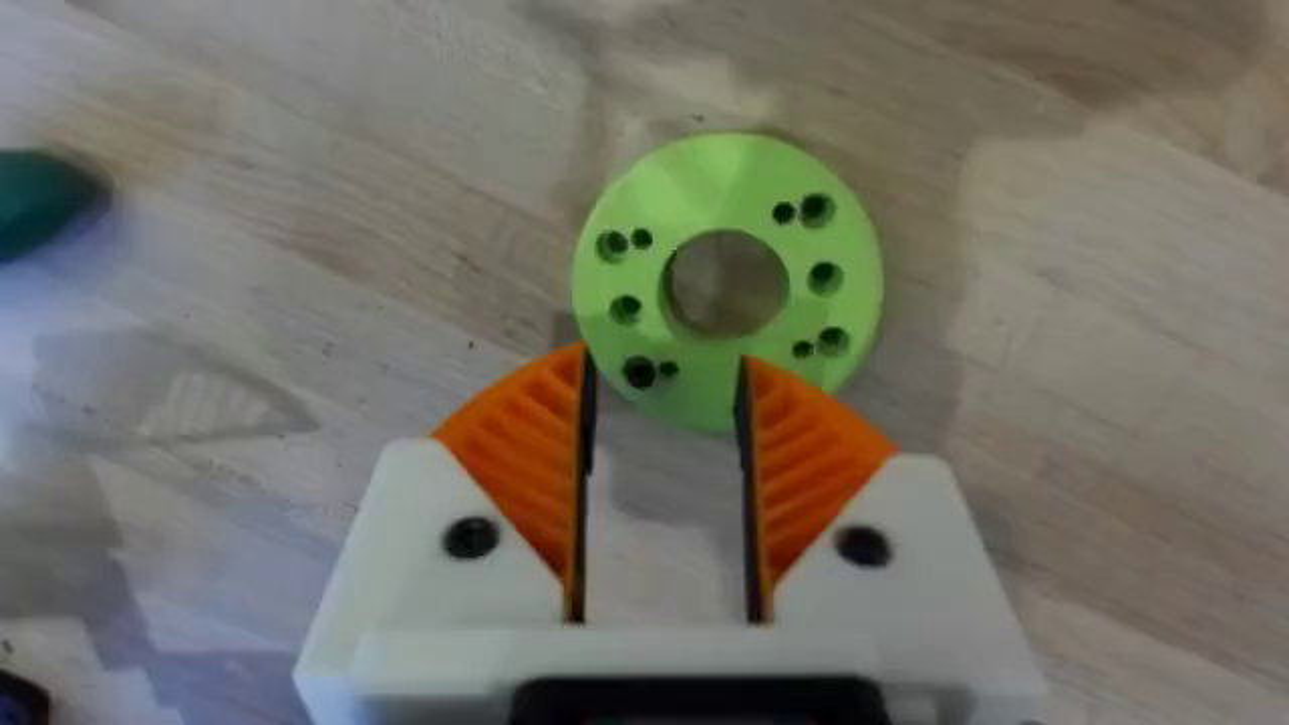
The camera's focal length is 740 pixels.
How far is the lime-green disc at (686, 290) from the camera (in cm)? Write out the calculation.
Physical span ~ 8.9 cm
Edge pixels: (579, 331), (870, 223)
Apparent span = sqrt((870 - 579)**2 + (331 - 223)**2) = 310 px
Depth = focal length * physical span / apparent span = 740 * 8.9 / 310 = 21.2 cm
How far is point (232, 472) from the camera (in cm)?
27.2
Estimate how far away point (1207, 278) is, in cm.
21.7
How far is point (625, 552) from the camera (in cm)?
26.3
